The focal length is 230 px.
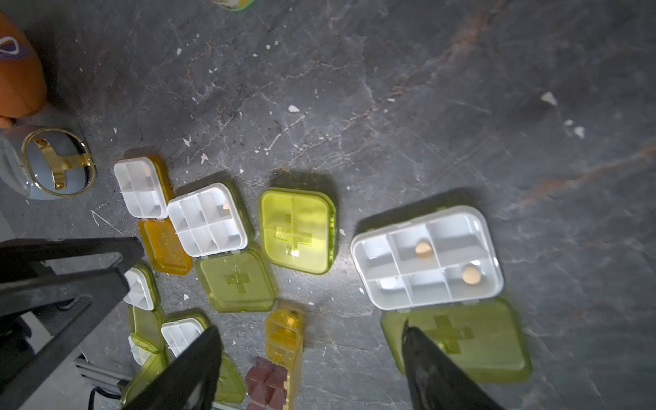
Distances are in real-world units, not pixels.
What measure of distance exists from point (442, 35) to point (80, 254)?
273 millimetres

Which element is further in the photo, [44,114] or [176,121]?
[44,114]

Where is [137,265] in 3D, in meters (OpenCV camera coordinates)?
(-0.259, 0.082, 0.335)

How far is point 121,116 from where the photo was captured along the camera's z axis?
26.6 centimetres

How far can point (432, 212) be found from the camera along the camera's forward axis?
177 millimetres

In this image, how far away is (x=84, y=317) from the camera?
0.408ft

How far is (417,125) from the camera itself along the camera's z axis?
0.537 ft

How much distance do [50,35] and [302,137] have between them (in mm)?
334

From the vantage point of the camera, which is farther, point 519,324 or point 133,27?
point 133,27

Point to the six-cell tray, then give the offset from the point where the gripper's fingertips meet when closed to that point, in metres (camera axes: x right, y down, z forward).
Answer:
(427, 257), offset (0.081, -0.016, 0.072)

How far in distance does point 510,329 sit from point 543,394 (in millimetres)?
65

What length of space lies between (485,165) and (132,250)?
26.0cm

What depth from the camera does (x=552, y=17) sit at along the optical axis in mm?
126

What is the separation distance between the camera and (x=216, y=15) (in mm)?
191

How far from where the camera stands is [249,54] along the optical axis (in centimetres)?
19.1

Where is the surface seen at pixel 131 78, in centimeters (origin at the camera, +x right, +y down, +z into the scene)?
(-19.6, -12.6, 24.4)

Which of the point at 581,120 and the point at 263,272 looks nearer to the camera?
the point at 581,120

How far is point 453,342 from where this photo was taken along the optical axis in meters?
0.196
